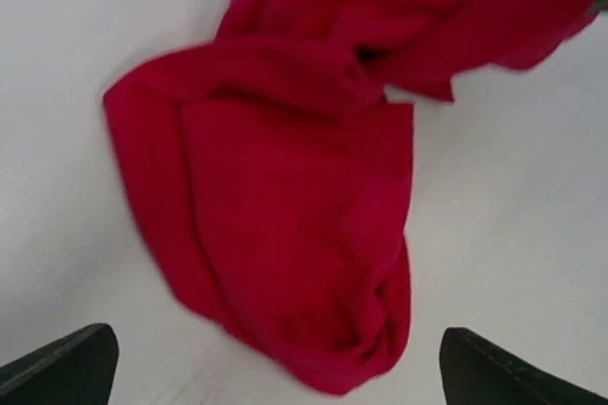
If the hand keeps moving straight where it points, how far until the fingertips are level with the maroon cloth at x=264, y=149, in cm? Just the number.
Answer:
15.3
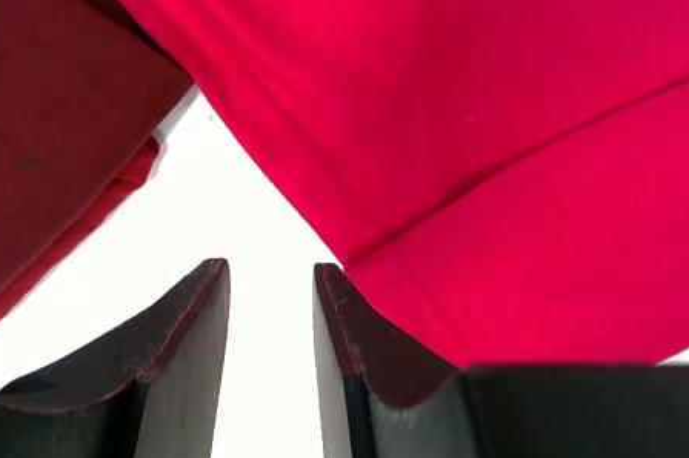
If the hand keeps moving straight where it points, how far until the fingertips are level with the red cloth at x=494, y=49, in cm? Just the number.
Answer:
10.2
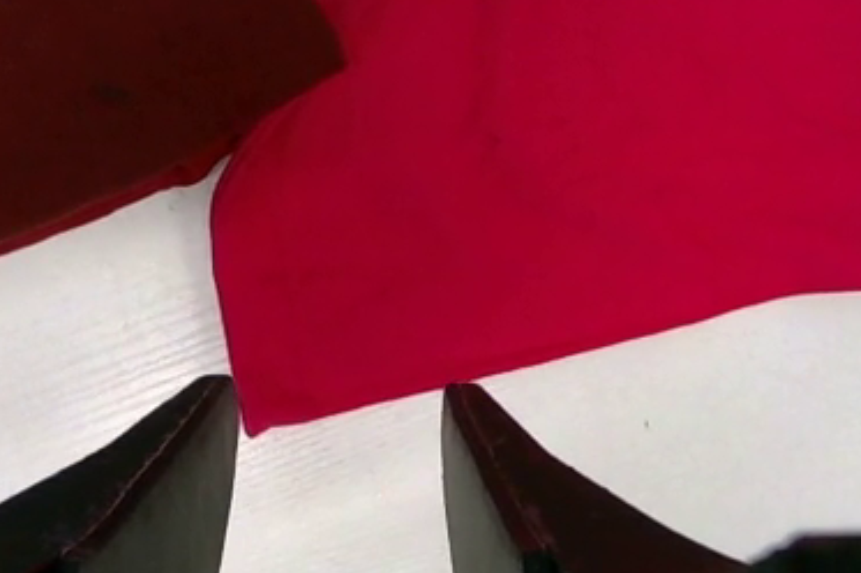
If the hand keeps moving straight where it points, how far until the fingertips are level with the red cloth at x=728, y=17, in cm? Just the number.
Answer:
16.2
